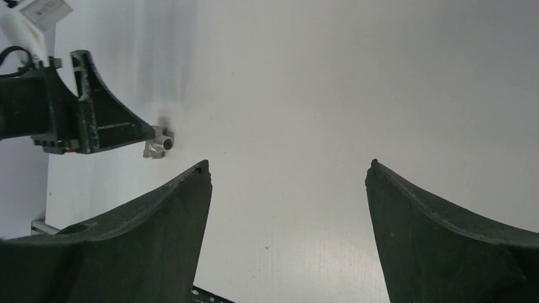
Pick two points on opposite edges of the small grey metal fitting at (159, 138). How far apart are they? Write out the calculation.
Real size ≈ 4.4 cm
Edge pixels: (156, 158), (162, 126)
Size in pixels = √((162 − 156)² + (158 − 126)²) = 33 px
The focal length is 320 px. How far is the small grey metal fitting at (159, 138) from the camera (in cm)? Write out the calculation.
Distance = focal length × real size ÷ size in pixels = 320 × 4.4 ÷ 33 = 42.7 cm
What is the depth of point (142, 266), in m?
0.08
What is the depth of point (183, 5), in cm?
42.5
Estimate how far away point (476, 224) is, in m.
0.08
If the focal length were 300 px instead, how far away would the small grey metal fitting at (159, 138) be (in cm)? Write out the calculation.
Distance = focal length × real size ÷ size in pixels = 300 × 4.4 ÷ 33 = 40.0 cm
